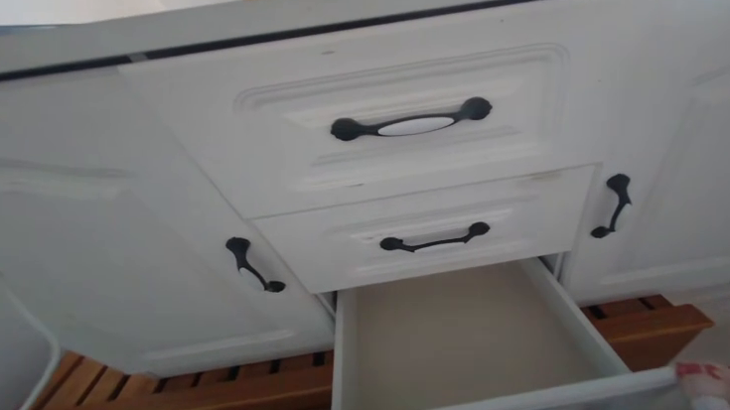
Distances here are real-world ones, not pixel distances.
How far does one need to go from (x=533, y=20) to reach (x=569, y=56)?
50mm

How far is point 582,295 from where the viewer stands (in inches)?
21.76

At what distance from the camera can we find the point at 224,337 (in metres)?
0.563

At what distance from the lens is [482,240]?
40.3cm

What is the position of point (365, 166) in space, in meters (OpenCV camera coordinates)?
(0.001, -0.048, 0.289)

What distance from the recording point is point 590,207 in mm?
372

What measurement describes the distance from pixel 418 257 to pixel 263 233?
0.203m

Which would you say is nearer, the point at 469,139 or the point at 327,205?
the point at 469,139

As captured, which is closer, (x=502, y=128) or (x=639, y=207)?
(x=502, y=128)

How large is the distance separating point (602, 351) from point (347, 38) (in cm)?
55.4

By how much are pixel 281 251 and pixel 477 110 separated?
0.316 metres

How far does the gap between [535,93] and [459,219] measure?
0.202 metres

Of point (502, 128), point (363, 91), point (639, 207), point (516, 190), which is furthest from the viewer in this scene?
point (639, 207)

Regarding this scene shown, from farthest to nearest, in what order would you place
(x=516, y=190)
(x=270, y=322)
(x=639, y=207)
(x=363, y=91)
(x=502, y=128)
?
(x=270, y=322)
(x=639, y=207)
(x=516, y=190)
(x=502, y=128)
(x=363, y=91)

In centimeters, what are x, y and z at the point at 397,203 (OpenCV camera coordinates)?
(3.7, -0.2, 34.0)

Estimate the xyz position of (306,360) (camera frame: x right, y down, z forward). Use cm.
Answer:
(-11.6, 42.6, 69.5)

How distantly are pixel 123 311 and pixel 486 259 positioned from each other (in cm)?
53.8

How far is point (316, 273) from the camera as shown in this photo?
17.82 inches

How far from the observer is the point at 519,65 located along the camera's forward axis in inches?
8.67

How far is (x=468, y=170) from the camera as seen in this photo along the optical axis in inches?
11.78

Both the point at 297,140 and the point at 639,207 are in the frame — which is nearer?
the point at 297,140

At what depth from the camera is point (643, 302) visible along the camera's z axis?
1.976ft

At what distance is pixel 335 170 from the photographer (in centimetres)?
29.7
